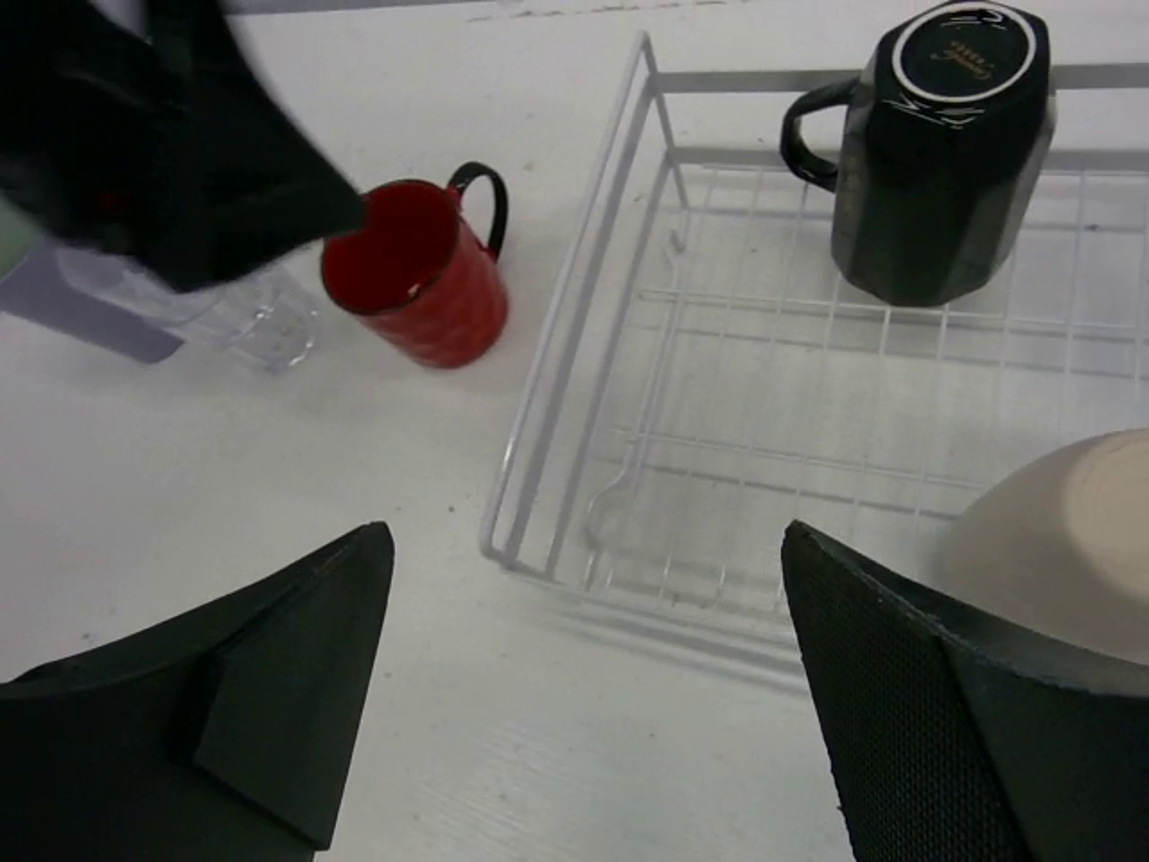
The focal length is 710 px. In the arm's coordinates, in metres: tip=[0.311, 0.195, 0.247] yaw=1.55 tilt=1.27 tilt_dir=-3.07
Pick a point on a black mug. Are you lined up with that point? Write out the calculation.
Black mug: at (943, 144)
Going straight down, the gripper lands at: (719, 641)
Error right in the picture ≈ 0.110 m
Error up in the picture ≈ 0.155 m
Picture right, in the arm's axes = (cos(yaw), sin(yaw)) = (cos(1.55), sin(1.55)) = (0.021, 1.000)
Picture up, in the arm's axes = (-sin(yaw), cos(yaw)) = (-1.000, 0.021)
Move = error right × picture right + error up × picture up = 0.110 × (0.021, 1.000) + 0.155 × (-1.000, 0.021) = (-0.153, 0.113) m
Target = tip + move = (0.311, 0.195) + (-0.153, 0.113) = (0.158, 0.308) m
Length of the move = √((-0.153)² + 0.113²) = 0.190 m
Lined up (within 0.02 m)? 0.190 ≥ 0.02, so no
